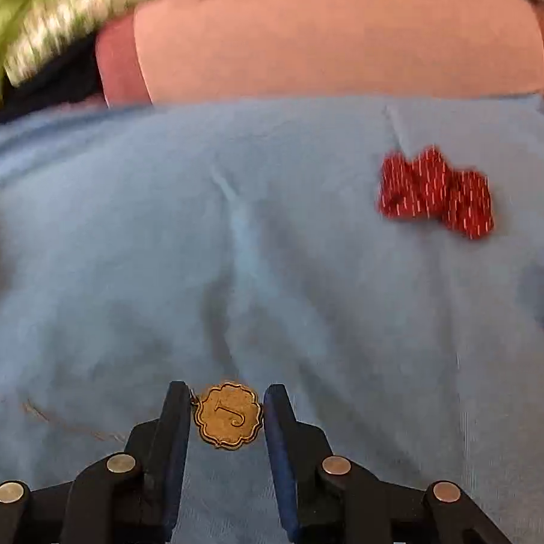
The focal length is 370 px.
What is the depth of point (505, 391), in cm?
15.0
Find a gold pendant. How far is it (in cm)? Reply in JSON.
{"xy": [228, 415], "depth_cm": 11.6}
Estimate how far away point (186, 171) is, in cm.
33.6
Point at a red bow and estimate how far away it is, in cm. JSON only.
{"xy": [434, 193], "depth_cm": 21.1}
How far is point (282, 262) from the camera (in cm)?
23.7
